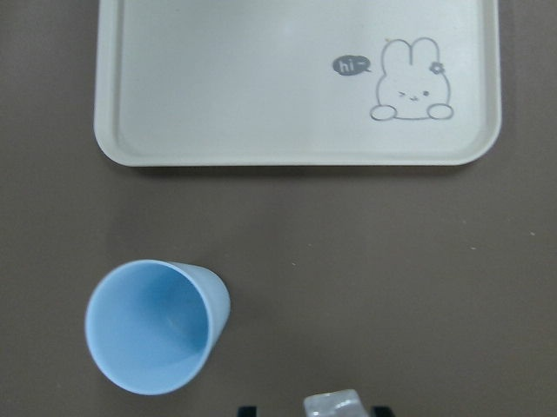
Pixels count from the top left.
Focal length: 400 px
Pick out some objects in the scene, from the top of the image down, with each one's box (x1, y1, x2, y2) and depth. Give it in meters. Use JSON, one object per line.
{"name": "white tray", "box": [95, 0, 501, 166], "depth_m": 0.326}
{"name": "light blue cup", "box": [85, 260, 230, 395], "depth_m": 0.293}

